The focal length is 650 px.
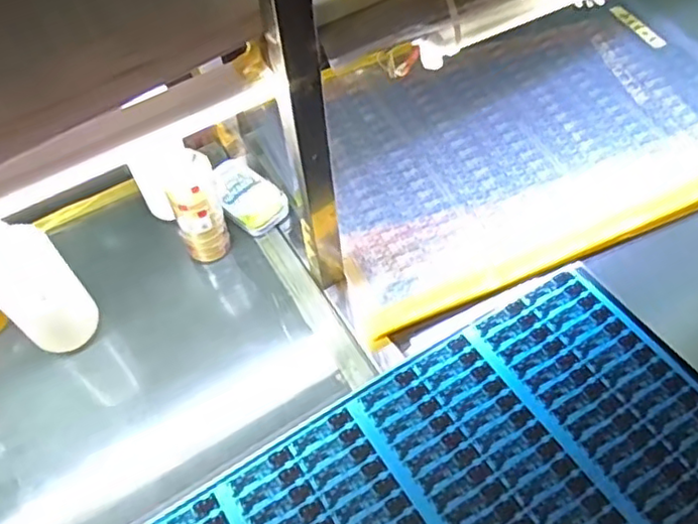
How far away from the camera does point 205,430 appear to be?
2.098 feet

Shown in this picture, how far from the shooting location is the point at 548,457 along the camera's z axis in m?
0.603

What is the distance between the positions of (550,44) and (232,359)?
2.123 feet

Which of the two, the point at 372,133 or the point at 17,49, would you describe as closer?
the point at 17,49

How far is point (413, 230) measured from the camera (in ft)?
2.498

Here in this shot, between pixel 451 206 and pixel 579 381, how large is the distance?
0.254m

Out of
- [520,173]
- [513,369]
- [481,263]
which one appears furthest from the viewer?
[520,173]

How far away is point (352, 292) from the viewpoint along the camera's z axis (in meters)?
0.710

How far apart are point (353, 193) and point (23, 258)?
0.373 meters

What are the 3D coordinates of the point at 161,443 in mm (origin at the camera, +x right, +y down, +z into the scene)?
(-184, 179, 635)

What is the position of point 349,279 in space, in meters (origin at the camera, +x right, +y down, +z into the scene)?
(0.001, 0.019, 0.714)

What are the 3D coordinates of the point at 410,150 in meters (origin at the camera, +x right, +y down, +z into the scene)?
(0.079, -0.144, 0.834)

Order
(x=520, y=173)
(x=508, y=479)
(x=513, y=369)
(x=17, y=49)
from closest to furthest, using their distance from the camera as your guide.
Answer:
(x=17, y=49) → (x=508, y=479) → (x=513, y=369) → (x=520, y=173)

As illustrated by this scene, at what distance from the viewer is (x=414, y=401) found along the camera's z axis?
25.21 inches

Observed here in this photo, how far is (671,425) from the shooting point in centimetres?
61.9

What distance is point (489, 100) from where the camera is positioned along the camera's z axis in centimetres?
88.7

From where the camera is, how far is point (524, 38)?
3.139 feet

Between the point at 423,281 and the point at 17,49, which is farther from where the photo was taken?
the point at 423,281

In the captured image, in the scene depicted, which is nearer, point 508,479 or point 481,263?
point 508,479

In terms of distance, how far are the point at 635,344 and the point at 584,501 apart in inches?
7.08

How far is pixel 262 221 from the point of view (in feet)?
2.506

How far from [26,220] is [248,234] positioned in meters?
0.242

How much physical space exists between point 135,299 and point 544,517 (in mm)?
497
